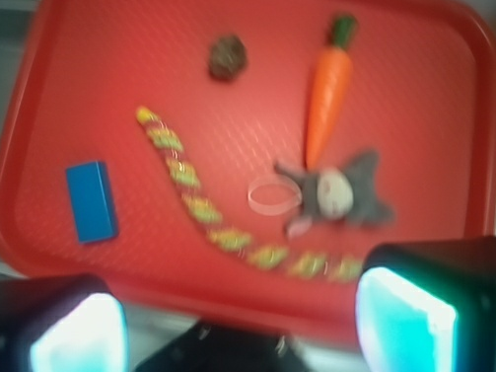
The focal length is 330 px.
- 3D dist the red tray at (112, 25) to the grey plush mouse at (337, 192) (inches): 10
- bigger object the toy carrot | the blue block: toy carrot
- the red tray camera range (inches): 11
